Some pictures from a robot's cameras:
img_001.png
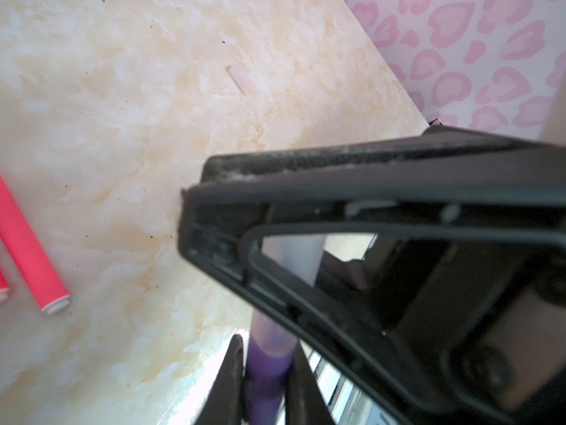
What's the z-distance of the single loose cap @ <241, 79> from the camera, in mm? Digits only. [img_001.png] 303
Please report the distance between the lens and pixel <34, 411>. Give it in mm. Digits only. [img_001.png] 133
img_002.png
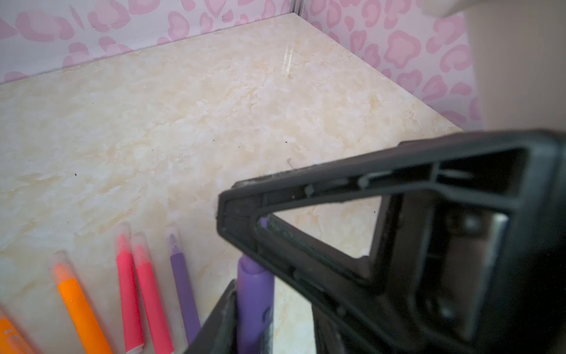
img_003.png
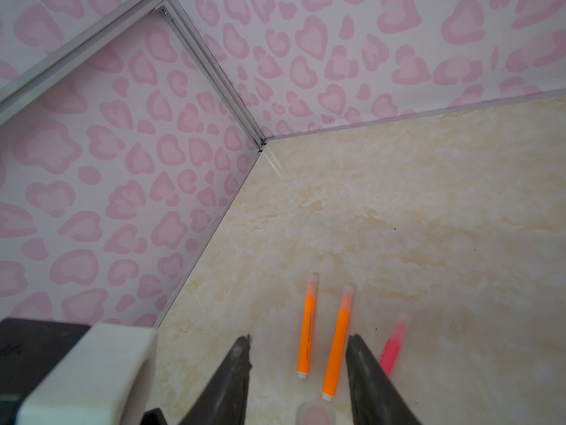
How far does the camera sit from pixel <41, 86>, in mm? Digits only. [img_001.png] 181
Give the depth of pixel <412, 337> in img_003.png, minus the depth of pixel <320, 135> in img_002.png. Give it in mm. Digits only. -117
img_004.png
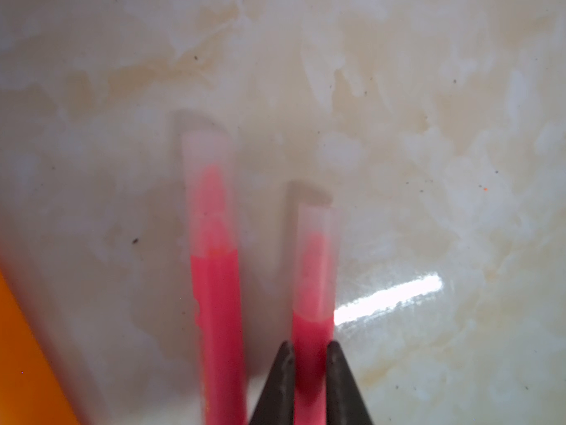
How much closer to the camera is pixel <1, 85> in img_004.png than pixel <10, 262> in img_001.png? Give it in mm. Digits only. 53
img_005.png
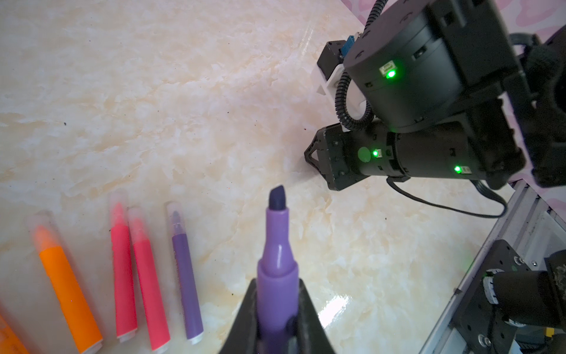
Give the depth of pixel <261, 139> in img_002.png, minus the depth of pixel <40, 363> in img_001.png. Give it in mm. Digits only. 228
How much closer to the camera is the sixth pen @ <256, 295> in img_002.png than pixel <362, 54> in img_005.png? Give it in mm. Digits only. 52
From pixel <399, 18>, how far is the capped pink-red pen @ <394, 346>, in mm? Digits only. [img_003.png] 483
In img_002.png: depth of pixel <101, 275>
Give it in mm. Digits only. 233
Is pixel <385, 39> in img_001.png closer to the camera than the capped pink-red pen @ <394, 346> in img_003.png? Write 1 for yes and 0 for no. 0
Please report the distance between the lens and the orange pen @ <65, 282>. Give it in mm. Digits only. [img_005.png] 181
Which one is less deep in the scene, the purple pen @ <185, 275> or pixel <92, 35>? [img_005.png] purple pen @ <185, 275>
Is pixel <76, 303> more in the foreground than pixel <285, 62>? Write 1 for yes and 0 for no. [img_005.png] 1
